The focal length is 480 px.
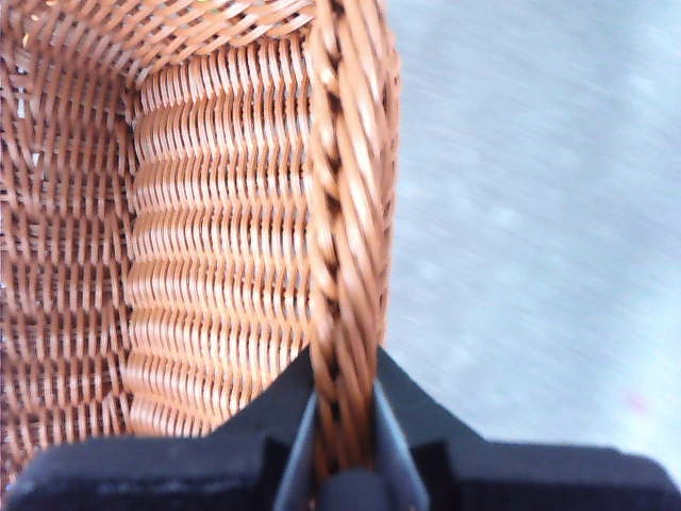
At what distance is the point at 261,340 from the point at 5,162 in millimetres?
146

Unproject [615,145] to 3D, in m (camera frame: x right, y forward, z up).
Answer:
(0.152, 0.276, 0.062)

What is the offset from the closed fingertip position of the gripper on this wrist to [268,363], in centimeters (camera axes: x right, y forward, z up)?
(-3.2, 5.9, -1.8)

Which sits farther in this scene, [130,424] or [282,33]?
[130,424]

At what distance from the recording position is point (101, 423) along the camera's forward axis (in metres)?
0.25

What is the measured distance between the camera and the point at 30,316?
0.747 feet

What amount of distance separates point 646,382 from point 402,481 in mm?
247

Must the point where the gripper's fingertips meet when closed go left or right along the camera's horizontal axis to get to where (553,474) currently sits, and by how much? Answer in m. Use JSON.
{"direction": "right", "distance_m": 0.023}

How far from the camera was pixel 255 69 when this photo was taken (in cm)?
20.2

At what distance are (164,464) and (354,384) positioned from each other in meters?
0.05

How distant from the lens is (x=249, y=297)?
20.0 cm

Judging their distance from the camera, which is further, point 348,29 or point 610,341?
point 610,341

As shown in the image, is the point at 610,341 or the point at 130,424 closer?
the point at 130,424

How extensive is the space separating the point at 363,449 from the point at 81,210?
20.8 centimetres

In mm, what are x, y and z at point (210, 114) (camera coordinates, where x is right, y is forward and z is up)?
(-63, 219, 64)

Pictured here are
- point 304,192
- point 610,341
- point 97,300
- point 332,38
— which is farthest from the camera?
point 610,341

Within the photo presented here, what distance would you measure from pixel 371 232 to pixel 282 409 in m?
0.04

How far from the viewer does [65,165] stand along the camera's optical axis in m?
0.24

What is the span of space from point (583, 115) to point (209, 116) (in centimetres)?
21.1

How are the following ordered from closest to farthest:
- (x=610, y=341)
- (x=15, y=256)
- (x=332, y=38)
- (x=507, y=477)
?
1. (x=507, y=477)
2. (x=332, y=38)
3. (x=15, y=256)
4. (x=610, y=341)

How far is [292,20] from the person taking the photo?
7.30 inches

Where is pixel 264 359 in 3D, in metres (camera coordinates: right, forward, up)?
(-0.034, 0.194, -0.043)

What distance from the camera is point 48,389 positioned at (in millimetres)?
231

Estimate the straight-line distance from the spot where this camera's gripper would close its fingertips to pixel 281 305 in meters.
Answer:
0.06

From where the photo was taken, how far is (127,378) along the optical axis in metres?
0.25

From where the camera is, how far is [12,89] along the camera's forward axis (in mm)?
217

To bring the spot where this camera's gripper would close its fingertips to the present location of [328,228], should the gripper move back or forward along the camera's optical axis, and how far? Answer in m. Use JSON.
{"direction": "back", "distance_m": 0.032}
